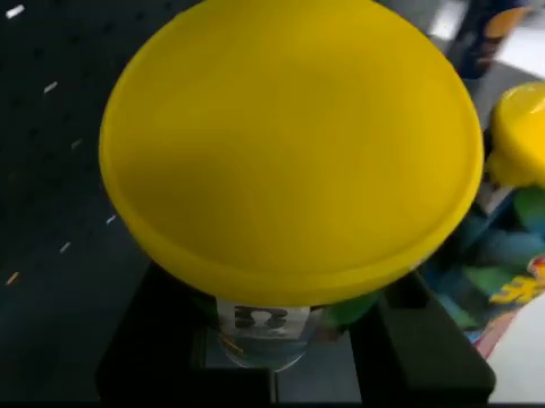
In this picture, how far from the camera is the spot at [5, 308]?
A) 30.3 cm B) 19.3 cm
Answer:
A)
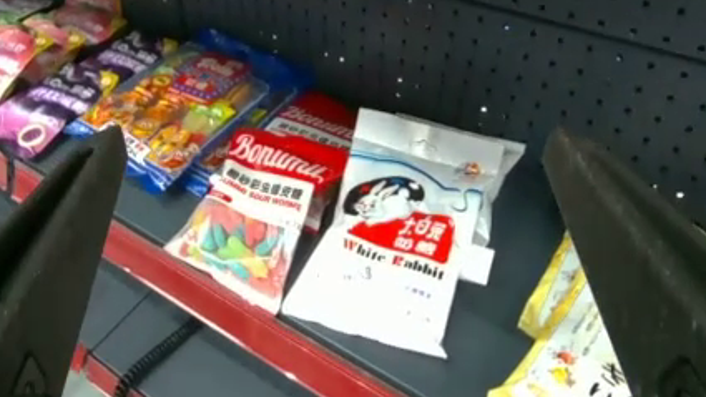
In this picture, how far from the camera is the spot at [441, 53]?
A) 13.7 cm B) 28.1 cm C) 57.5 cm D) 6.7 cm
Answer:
C)
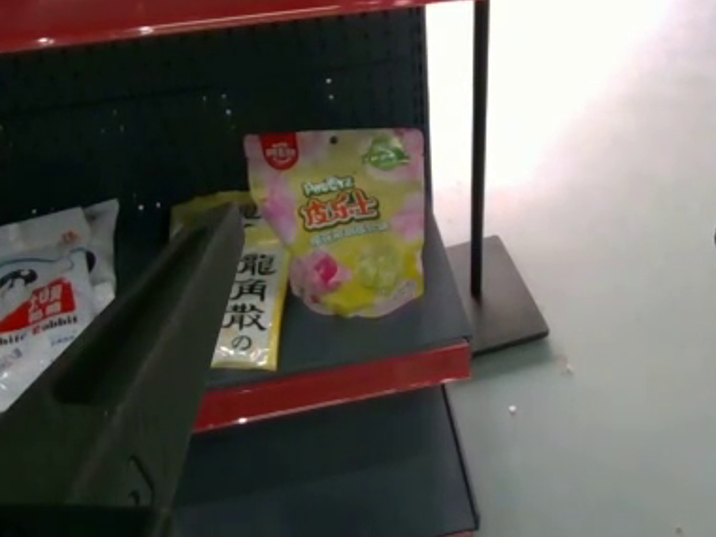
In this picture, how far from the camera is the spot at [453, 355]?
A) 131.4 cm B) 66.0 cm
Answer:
B)
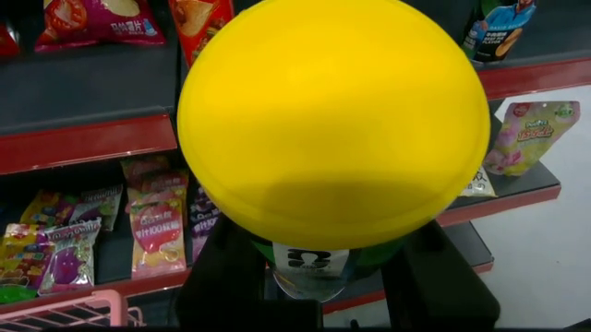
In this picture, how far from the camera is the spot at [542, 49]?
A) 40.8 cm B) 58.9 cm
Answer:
A)
